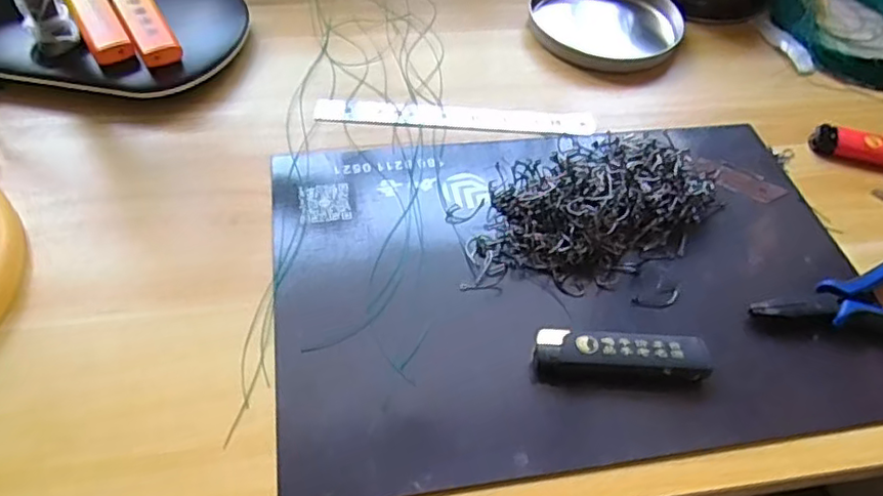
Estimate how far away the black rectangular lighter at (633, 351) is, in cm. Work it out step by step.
Endpoints: (533, 350), (712, 360)
Physical span ~ 8.2 cm
Span in the image = sqrt((712 - 533)**2 + (360 - 350)**2) = 179 px
Focal length ~ 640 px
Depth = focal length * physical span / span in the image = 640 * 8.2 / 179 = 29.3 cm
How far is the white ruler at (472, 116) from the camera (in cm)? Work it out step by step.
Endpoints: (314, 110), (596, 125)
Physical span ~ 17.7 cm
Span in the image = sqrt((596 - 314)**2 + (125 - 110)**2) = 282 px
Depth = focal length * physical span / span in the image = 640 * 17.7 / 282 = 40.2 cm
